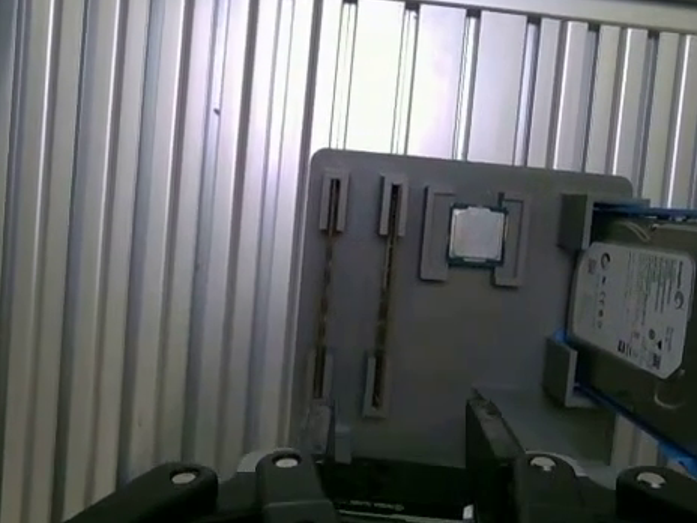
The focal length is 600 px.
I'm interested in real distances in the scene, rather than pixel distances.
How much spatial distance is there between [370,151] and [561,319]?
0.163m

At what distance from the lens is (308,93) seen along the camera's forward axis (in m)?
0.369

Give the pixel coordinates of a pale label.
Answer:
(467,511)

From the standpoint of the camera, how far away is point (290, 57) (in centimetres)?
36.6

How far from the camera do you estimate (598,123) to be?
0.375 m

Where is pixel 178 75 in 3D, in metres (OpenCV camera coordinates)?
(-0.106, -0.116, 0.366)

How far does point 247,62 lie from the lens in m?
0.366

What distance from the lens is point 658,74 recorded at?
0.373 meters

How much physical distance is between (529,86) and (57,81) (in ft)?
0.973

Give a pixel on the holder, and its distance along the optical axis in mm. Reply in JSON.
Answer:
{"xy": [373, 272], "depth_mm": 372}

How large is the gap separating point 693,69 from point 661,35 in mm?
31

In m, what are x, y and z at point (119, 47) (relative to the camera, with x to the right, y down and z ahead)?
(-0.143, -0.134, 0.365)

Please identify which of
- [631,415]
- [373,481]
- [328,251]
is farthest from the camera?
[328,251]

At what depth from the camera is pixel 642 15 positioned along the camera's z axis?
36.9cm

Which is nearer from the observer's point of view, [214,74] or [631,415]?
[631,415]

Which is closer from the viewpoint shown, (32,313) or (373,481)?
(373,481)

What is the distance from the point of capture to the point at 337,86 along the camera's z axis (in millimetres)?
369

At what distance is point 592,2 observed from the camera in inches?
14.46

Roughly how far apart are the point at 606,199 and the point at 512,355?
114 millimetres
